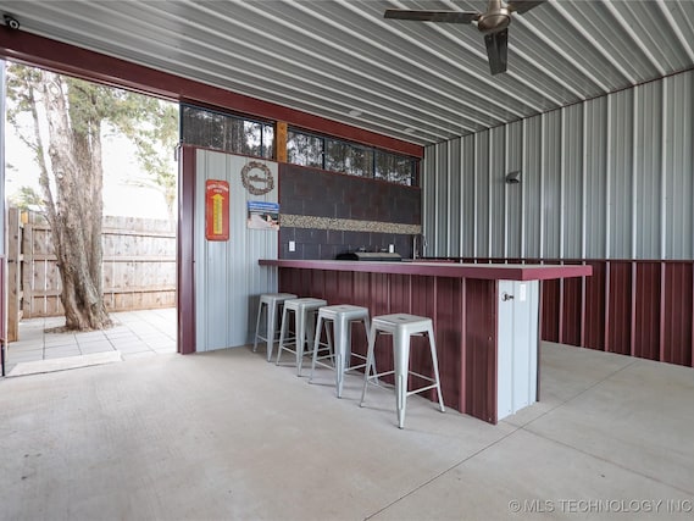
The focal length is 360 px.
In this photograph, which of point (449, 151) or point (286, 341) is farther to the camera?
point (449, 151)

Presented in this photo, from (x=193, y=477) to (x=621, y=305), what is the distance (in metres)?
5.16

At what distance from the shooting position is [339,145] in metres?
6.05

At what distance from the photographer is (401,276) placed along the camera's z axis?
3485mm

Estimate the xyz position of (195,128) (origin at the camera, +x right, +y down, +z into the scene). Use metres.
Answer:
(-1.93, -1.68, 4.60)

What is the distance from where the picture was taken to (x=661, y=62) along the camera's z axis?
403cm

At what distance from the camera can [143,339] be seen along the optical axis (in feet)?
17.4

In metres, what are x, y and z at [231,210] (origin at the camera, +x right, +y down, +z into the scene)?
(-1.55, -0.67, 4.83)

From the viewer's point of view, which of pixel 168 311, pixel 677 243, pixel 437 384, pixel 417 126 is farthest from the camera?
pixel 168 311

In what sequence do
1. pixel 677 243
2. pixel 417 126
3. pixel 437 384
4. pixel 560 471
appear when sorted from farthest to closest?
pixel 417 126
pixel 677 243
pixel 437 384
pixel 560 471

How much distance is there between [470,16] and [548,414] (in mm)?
3020

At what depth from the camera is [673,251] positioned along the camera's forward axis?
4.29 metres

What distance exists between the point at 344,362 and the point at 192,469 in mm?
1577

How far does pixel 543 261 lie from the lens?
17.7 feet

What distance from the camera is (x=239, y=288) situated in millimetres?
4958

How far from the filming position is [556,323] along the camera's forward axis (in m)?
5.33

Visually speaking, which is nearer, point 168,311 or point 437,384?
point 437,384

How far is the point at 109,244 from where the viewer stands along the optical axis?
24.1 ft

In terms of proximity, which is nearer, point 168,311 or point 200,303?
point 200,303

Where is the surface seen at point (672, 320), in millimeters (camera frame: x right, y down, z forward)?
(3786, 695, 4278)

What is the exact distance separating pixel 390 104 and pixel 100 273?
17.9 feet

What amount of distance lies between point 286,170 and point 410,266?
3.08m

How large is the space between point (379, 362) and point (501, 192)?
384 cm
